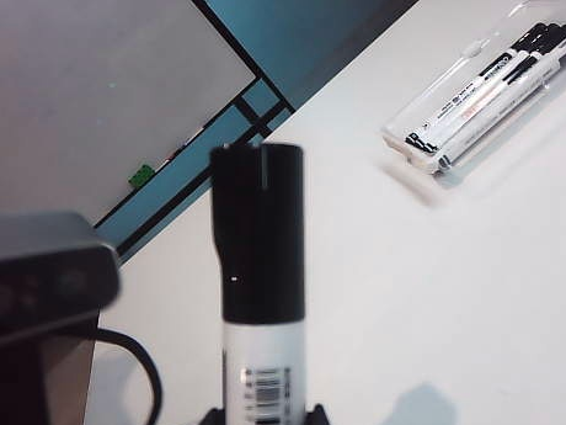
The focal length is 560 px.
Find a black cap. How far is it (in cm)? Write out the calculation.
Pixel: (257, 181)
Endpoints: (256, 147), (261, 323)
Span in pixels = √((261 − 256)² + (323 − 147)²) = 176 px
Actual span ≈ 3.0 cm
Distance = focal length × actual span ÷ span in pixels = 560 × 3.0 ÷ 176 = 9.5 cm
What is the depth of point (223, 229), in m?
0.098
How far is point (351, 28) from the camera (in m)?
2.893
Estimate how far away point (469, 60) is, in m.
0.462
